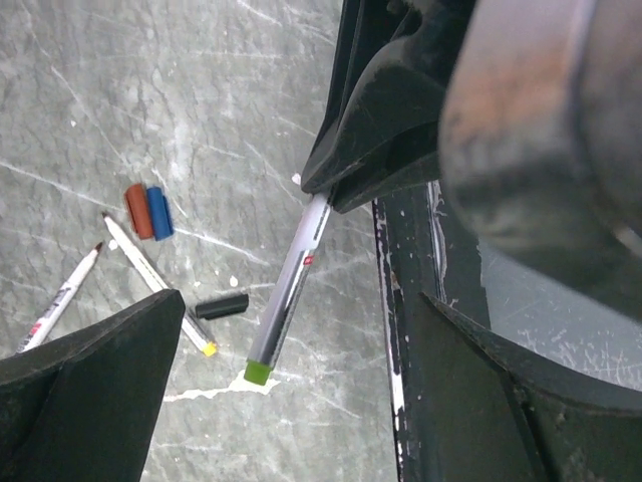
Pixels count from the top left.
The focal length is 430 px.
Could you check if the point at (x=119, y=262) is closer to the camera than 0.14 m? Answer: no
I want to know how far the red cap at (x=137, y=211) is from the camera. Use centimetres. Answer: approx. 32.4 cm
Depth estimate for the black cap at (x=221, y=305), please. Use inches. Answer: approx. 13.3 in
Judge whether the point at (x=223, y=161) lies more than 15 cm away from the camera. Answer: yes
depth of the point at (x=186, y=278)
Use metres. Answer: approx. 0.338 m
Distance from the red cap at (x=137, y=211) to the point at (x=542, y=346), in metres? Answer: approx. 0.417 m
